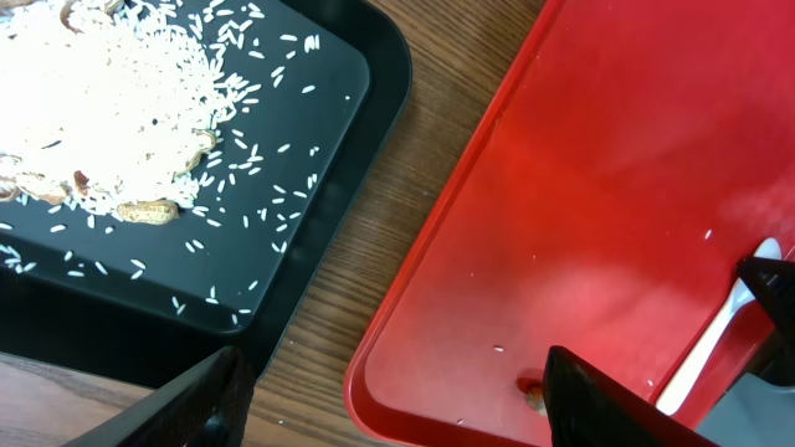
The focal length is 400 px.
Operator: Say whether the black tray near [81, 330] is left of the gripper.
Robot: Yes.
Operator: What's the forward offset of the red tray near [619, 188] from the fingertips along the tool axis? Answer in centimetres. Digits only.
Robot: 16.4
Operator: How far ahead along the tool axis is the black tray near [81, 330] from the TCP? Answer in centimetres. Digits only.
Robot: 7.0
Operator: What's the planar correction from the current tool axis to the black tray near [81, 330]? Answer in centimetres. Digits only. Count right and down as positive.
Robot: [-14.3, 5.1]
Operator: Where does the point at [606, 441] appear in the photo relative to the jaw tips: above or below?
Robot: Below.
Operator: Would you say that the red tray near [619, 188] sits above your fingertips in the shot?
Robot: Yes.
